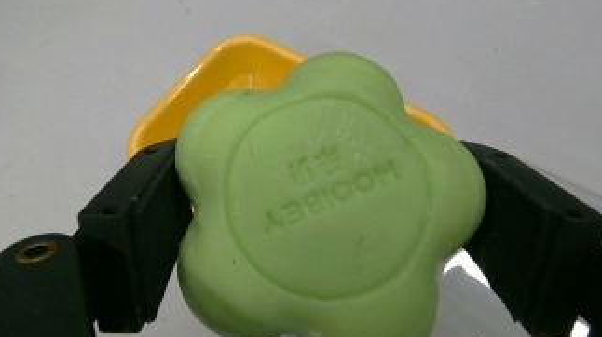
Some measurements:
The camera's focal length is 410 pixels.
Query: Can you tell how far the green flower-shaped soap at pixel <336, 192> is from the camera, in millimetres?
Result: approx. 69 mm
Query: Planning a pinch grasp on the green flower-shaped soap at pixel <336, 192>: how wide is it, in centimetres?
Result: approx. 5.5 cm
